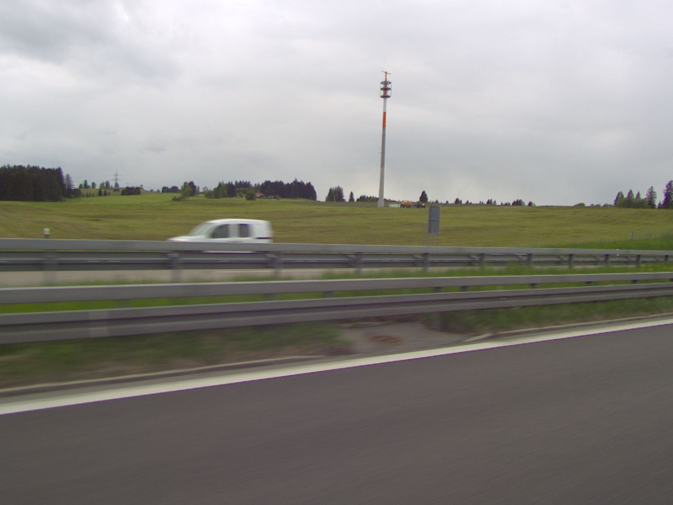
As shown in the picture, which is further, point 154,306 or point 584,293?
point 584,293

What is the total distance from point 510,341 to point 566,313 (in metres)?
2.47

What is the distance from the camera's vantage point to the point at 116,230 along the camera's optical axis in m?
51.3

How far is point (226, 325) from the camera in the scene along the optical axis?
6228mm

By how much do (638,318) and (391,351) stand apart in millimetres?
7143

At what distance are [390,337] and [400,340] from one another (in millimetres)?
277

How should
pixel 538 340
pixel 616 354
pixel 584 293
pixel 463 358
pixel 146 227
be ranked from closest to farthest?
1. pixel 463 358
2. pixel 616 354
3. pixel 538 340
4. pixel 584 293
5. pixel 146 227

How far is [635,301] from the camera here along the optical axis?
11.9 meters

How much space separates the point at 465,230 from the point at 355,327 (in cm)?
7115

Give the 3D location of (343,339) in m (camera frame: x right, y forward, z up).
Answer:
(0.08, 7.00, -1.18)

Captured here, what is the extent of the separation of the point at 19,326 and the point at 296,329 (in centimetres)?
335

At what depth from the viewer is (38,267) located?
24.9ft

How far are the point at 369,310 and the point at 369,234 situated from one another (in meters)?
60.4

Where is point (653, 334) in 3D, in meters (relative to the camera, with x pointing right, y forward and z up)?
(5.67, 9.31, -1.42)

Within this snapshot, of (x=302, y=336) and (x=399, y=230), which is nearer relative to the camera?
(x=302, y=336)

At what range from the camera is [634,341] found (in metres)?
8.59

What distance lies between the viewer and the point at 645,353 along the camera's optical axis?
7.58 meters

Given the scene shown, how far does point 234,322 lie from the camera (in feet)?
20.7

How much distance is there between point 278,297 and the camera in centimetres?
745

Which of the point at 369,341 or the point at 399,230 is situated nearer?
the point at 369,341

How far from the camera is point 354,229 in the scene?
74.2m

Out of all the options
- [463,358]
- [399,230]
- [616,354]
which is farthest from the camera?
[399,230]

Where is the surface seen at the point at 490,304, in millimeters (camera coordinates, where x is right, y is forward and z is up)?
(2755, 9096, -897)
